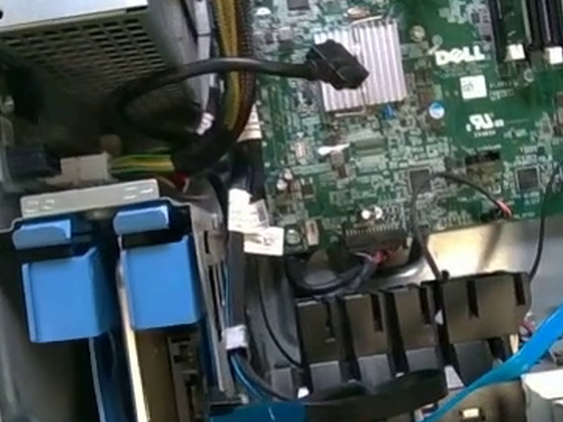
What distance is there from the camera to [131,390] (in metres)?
0.20

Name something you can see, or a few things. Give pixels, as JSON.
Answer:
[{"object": "blue data cable", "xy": [537, 344]}]

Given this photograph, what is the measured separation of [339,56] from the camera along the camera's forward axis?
0.27m

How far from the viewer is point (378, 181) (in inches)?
13.27

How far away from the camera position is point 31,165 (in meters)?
0.21

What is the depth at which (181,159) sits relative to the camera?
26.8 centimetres

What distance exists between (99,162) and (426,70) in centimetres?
18.6

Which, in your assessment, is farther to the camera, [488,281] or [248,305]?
[248,305]

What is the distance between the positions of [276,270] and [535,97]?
17.1 centimetres

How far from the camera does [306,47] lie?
1.115 feet

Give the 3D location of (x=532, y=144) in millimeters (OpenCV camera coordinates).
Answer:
(137, -36, 339)

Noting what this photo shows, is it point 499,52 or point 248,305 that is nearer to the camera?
point 248,305

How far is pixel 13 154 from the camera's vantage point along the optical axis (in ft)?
0.70

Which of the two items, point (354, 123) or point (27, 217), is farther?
point (354, 123)

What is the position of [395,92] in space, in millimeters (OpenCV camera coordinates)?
(60, -62, 330)

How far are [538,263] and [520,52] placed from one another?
10.9 cm

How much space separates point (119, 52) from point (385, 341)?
0.16 meters

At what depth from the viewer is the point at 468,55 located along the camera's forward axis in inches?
13.43
